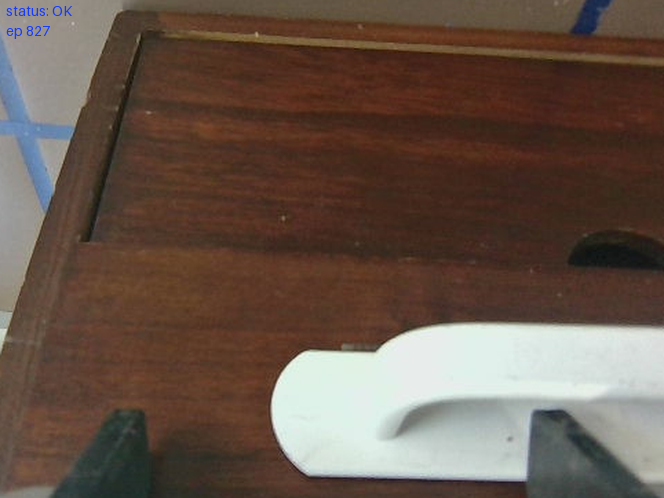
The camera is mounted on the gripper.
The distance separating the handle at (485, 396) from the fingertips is 0.040 m.
